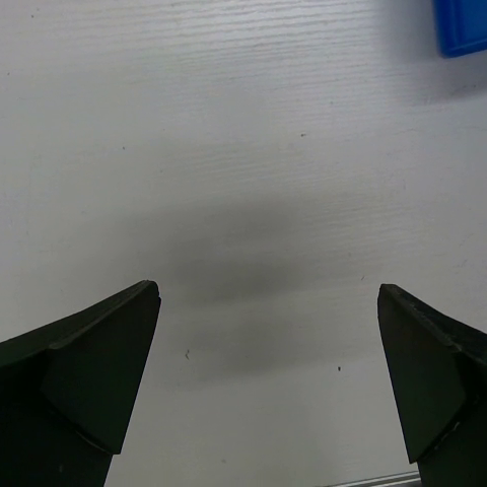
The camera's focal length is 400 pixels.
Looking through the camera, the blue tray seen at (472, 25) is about 21.4 cm away.
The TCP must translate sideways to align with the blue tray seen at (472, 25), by 10.9 cm to the right.
